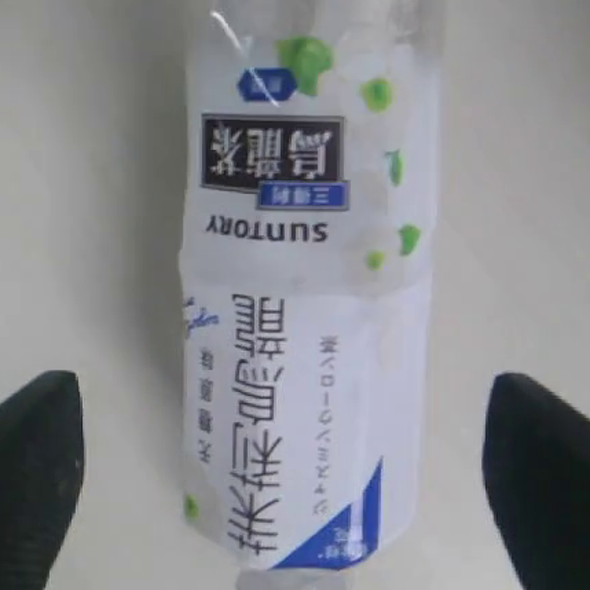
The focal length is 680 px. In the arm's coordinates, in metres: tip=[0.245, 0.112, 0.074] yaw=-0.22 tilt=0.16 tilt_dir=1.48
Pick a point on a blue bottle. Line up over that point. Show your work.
Blue bottle: pixel (306, 303)
Where the gripper would land: (280, 359)
Gap right in the image ≈ 0.004 m
Gap up in the image ≈ 0.012 m
Image right, in the arm's axes = (cos(yaw), sin(yaw)) = (cos(-0.22), sin(-0.22)) = (0.976, -0.218)
Image up, in the arm's axes = (-sin(yaw), cos(yaw)) = (0.218, 0.976)
Move = gap right * image right + gap up * image up = 0.004 * (0.976, -0.218) + 0.012 * (0.218, 0.976) = (0.007, 0.011) m
Goal = tip + move = (0.245, 0.112) + (0.007, 0.011) = (0.252, 0.123) m
Length of the move = sqrt(0.007^2 + 0.011^2) = 0.013 m
Lined up before moving (within 0.02 m)? 0.013 < 0.02, so yes
